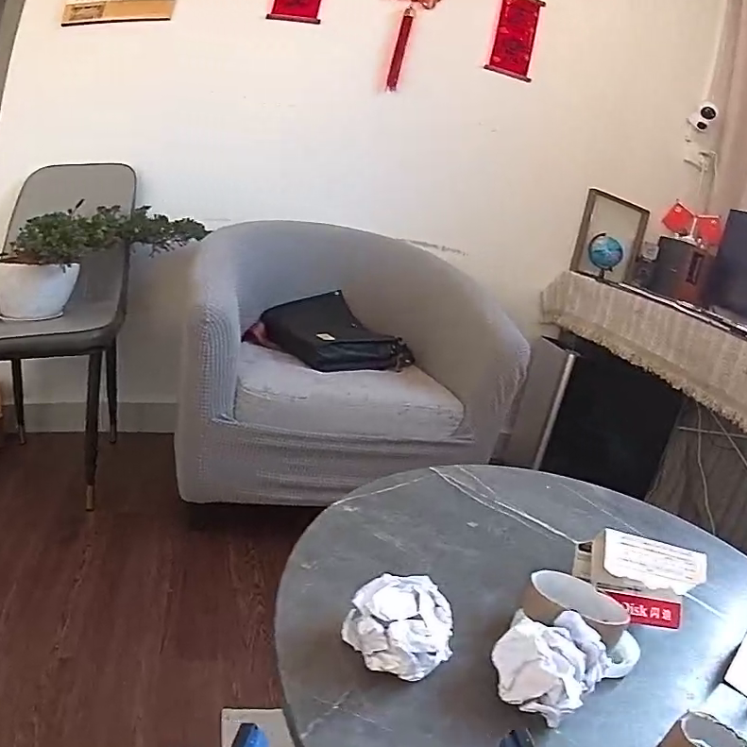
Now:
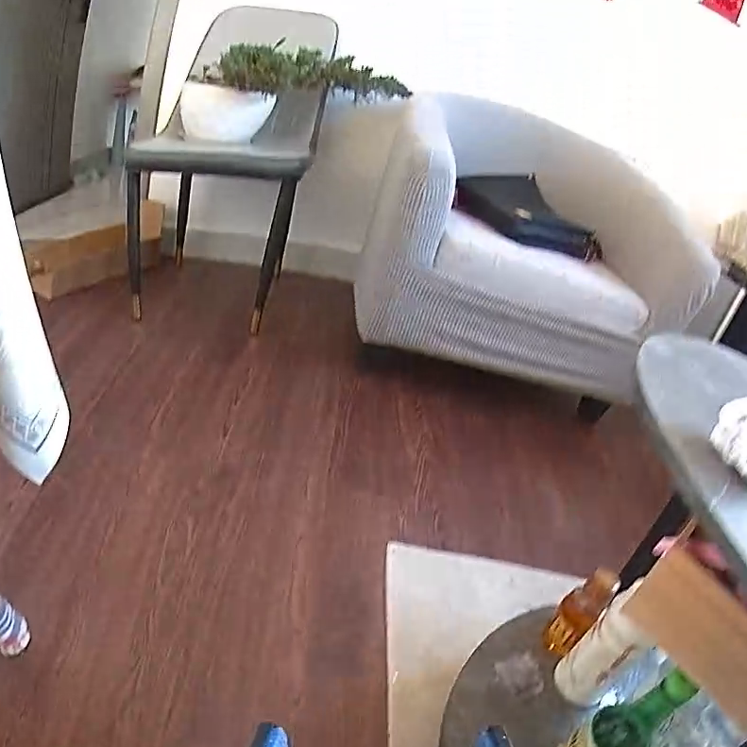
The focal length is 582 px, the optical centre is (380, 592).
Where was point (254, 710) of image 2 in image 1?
out of view
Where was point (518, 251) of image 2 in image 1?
[320, 381]
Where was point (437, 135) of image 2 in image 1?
[222, 282]
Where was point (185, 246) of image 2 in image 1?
[26, 422]
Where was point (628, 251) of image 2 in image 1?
[438, 350]
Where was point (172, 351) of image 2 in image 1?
[15, 540]
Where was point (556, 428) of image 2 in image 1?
hidden
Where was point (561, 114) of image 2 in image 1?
[362, 220]
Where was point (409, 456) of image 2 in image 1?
[241, 613]
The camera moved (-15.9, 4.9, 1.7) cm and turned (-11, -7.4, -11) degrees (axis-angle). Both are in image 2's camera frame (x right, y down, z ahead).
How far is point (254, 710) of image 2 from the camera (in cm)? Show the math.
Match in image 1: out of view, so can't triangulate
Estimated depth: about 67.8 cm
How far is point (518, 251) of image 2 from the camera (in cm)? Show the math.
Match in image 1: (320, 381)
Lens distortion: too large to triangulate
Estimated depth: about 100.5 cm
